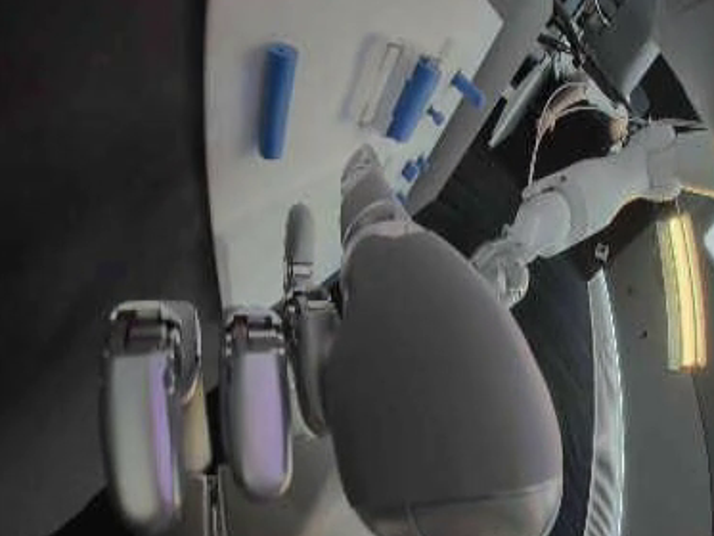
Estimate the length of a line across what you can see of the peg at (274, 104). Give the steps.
Actual span: about 5.0 cm
Opposite edges: (268, 160), (282, 44)
Span in pixels = sqrt((282 - 268)^2 + (160 - 44)^2) = 117 px
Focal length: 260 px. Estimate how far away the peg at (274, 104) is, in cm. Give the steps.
Depth = focal length * actual span / span in pixels = 260 * 5.0 / 117 = 11.1 cm
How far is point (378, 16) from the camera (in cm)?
13.2
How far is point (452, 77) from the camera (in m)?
0.261
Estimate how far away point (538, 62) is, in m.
1.107
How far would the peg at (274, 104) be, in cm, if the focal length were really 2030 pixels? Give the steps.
Depth = focal length * actual span / span in pixels = 2030 * 5.0 / 117 = 86.8 cm
